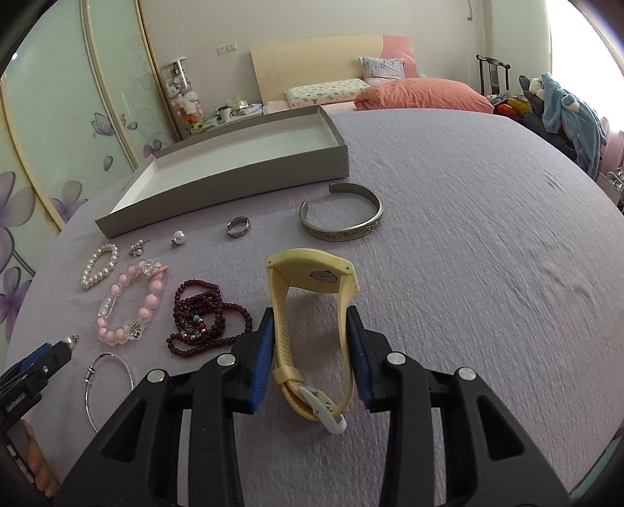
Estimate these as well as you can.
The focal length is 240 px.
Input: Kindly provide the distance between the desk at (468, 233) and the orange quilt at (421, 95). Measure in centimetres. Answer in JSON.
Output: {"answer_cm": 110.4}
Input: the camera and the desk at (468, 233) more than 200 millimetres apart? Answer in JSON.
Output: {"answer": false}
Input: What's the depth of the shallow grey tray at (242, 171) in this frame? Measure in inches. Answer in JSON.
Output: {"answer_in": 8.1}
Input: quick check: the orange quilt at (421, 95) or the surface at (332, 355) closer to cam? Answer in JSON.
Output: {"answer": "surface at (332, 355)"}
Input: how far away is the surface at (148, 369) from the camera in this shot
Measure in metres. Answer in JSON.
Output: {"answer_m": 0.119}
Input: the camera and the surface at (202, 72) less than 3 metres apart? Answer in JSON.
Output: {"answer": true}
